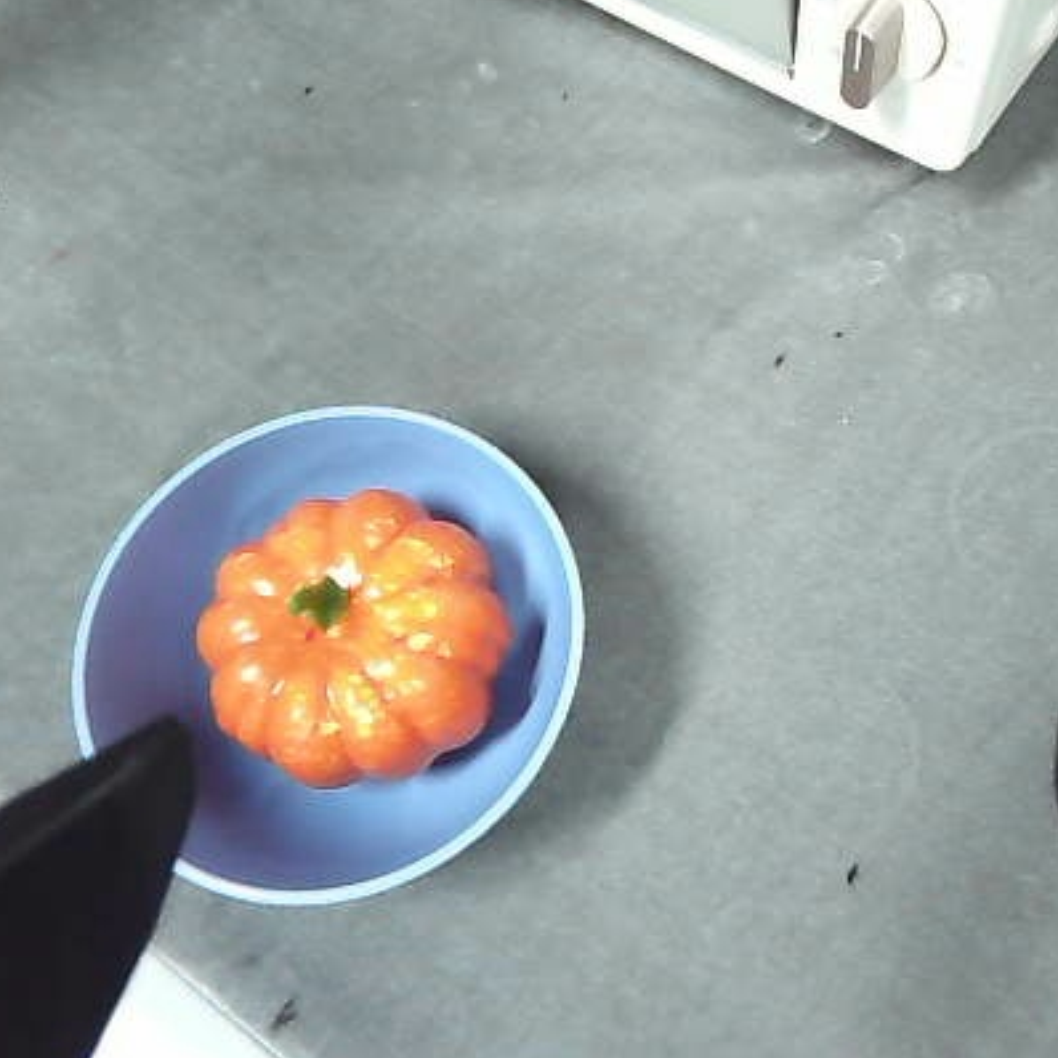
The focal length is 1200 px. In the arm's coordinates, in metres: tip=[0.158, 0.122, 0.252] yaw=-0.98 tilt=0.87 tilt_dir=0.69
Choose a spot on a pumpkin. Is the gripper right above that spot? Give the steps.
Pumpkin: pixel (357, 636)
Spot straight below the gripper: (716, 973)
Offset right in the picture ≈ -0.090 m
Offset up in the picture ≈ 0.076 m
Picture right, in the arm's axes = (cos(yaw), sin(yaw)) = (cos(-0.98), sin(-0.98)) = (0.557, -0.830)
Picture up, in the arm's axes = (-sin(yaw), cos(yaw)) = (0.830, 0.557)
Move = offset right * picture right + offset up * picture up = -0.090 * (0.557, -0.830) + 0.076 * (0.830, 0.557) = (0.013, 0.117) m
New position = tip + move = (0.158, 0.122) + (0.013, 0.117) = (0.171, 0.239) m
Length of the move = sqrt(0.013^2 + 0.117^2) = 0.118 m
Lined up (within 0.02 m)? 0.118 >= 0.02, so no
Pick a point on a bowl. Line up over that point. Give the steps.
Bowl: pixel (527, 527)
Spot straight below the gripper: (716, 973)
Offset right in the picture ≈ -0.050 m
Offset up in the picture ≈ 0.114 m
Picture right, in the arm's axes = (cos(yaw), sin(yaw)) = (cos(-0.98), sin(-0.98)) = (0.557, -0.830)
Picture up, in the arm's axes = (-sin(yaw), cos(yaw)) = (0.830, 0.557)
Move = offset right * picture right + offset up * picture up = -0.050 * (0.557, -0.830) + 0.114 * (0.830, 0.557) = (0.067, 0.105) m
New position = tip + move = (0.158, 0.122) + (0.067, 0.105) = (0.225, 0.227) m
Length of the move = sqrt(0.067^2 + 0.105^2) = 0.125 m
Lined up before moving (within 0.02 m)? 0.125 >= 0.02, so no
